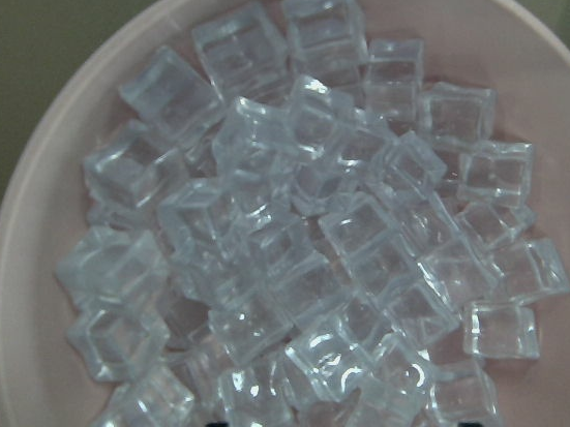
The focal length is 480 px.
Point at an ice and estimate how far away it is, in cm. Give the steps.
Pixel: (501, 329)
Opposite edges: (465, 330), (535, 330)
Apparent span = 535 - 465 = 70 px
True span ≈ 2.8 cm
Distance = focal length × true span / apparent span = 480 × 2.8 / 70 = 19.2 cm
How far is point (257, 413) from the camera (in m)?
0.179
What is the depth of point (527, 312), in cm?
19.5
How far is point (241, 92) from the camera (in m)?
0.164
